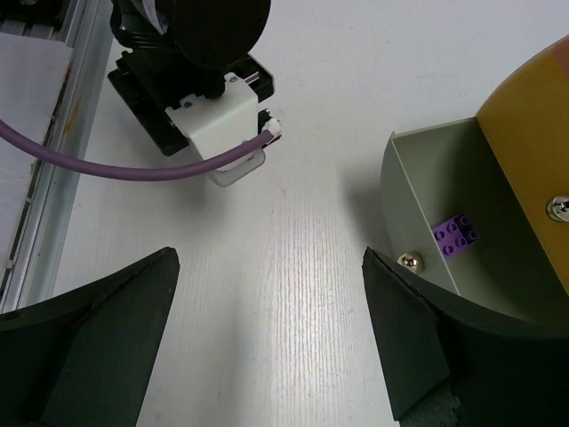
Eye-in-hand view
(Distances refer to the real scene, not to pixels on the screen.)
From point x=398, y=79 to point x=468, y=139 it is 16.0 cm.
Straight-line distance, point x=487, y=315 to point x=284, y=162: 31.9 cm.
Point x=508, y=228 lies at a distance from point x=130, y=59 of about 38.3 cm.
